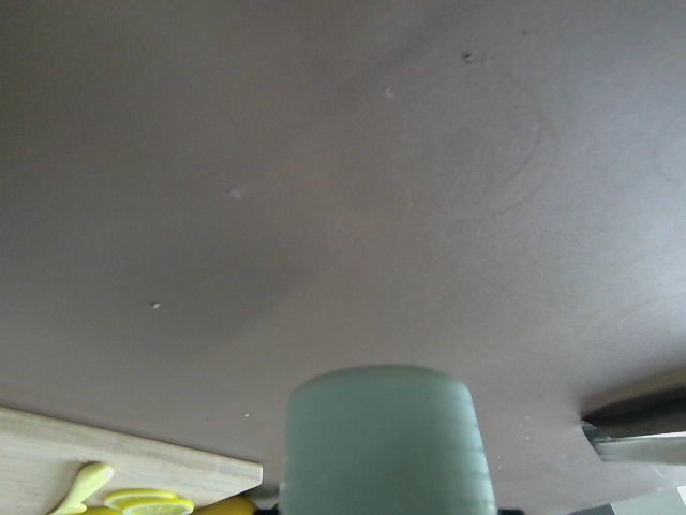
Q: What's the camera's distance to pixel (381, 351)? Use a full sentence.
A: From where the picture was taken, pixel (381, 351) is about 295 mm away.
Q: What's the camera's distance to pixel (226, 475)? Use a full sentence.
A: From where the picture was taken, pixel (226, 475) is about 406 mm away.
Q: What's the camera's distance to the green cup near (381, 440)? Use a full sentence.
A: From where the picture was taken, the green cup near (381, 440) is about 128 mm away.
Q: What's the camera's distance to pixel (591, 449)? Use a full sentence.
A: From where the picture was taken, pixel (591, 449) is about 494 mm away.
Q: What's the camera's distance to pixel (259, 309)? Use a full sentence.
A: From where the picture was taken, pixel (259, 309) is about 248 mm away.
